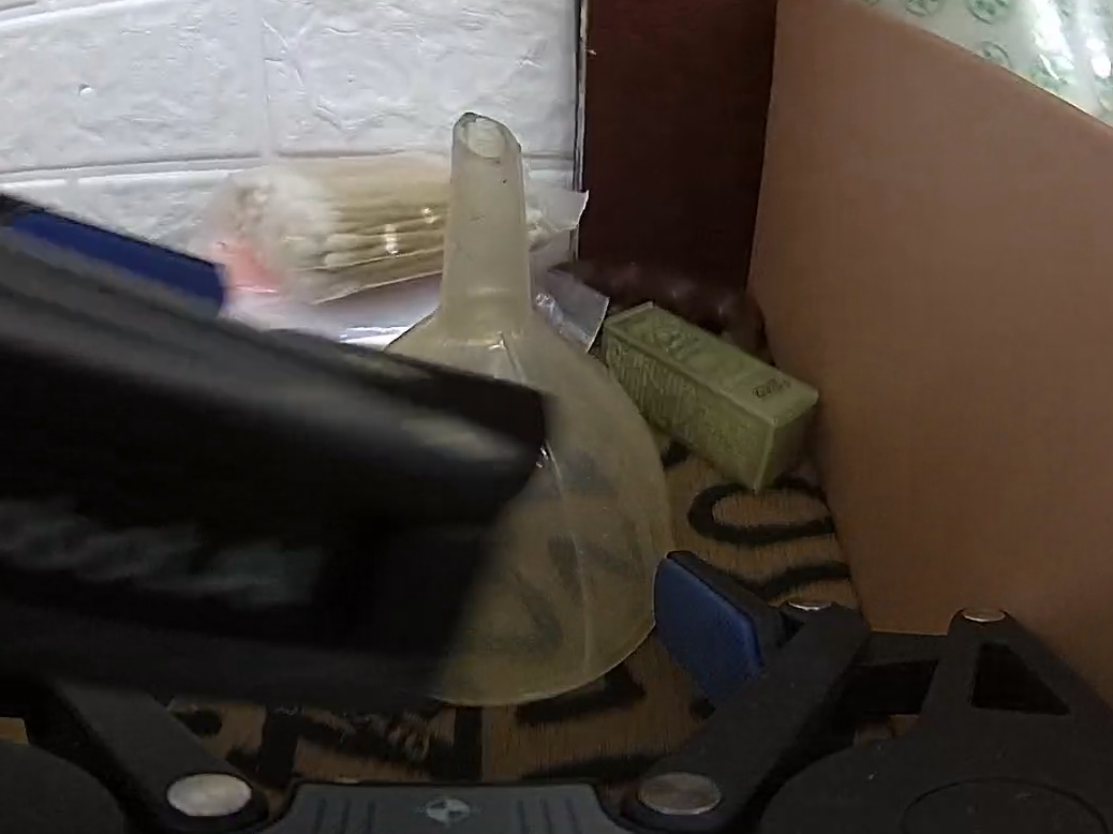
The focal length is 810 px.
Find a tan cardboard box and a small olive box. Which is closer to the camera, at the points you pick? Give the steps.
Tan cardboard box: pixel (1035, 330), depth ≈ 9.4 cm
Small olive box: pixel (725, 403), depth ≈ 19.3 cm
Compare the depths: 9.4 < 19.3
Closer to the camera: tan cardboard box
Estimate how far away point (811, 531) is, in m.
0.18
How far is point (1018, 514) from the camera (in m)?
0.10
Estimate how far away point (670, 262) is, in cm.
28.5
